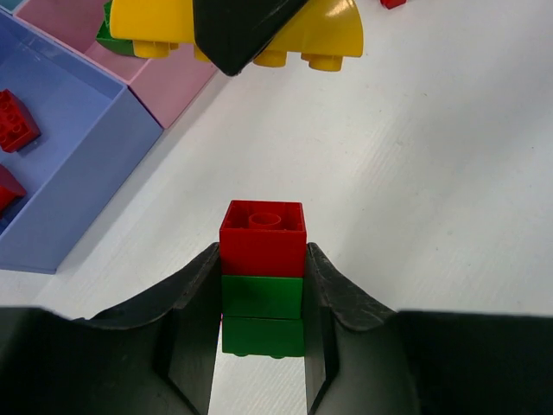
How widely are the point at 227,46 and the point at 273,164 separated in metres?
0.22

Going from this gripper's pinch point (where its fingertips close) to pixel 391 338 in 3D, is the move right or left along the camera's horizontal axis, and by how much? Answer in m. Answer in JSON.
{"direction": "right", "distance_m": 0.020}

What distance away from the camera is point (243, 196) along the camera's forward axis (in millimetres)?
295

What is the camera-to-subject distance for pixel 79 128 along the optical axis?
1.094ft

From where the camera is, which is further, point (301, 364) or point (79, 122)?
point (79, 122)

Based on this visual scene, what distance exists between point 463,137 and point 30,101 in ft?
1.40

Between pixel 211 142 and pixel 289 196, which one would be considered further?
pixel 211 142

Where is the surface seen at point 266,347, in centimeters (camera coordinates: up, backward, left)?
(-5.4, -13.5, 0.3)

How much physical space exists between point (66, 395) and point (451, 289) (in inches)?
10.54

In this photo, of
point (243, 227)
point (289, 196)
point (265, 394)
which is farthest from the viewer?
point (289, 196)

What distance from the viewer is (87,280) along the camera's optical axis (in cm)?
29.1

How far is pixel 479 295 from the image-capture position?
249 millimetres

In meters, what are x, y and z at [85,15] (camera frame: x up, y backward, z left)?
(0.201, -0.339, 0.191)

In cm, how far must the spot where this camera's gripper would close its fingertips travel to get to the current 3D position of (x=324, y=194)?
14.9

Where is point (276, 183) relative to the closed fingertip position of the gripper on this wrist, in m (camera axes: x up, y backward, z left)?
(0.042, -0.145, -0.008)

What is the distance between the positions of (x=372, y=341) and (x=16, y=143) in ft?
1.26

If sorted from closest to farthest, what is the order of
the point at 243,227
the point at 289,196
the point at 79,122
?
the point at 243,227, the point at 289,196, the point at 79,122

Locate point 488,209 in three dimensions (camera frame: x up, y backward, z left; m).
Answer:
(0.002, -0.266, -0.171)

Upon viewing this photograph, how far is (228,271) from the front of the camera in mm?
128

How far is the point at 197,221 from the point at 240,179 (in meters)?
0.05

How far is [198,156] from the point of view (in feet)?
1.02

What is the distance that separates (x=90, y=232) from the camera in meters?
0.30

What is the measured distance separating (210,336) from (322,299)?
4.6cm

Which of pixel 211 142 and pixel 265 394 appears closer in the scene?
pixel 265 394

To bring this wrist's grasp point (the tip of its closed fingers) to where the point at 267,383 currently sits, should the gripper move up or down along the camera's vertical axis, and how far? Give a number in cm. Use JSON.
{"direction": "down", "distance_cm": 11.0}

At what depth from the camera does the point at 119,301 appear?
282 millimetres

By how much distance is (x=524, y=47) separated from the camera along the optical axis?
0.30m
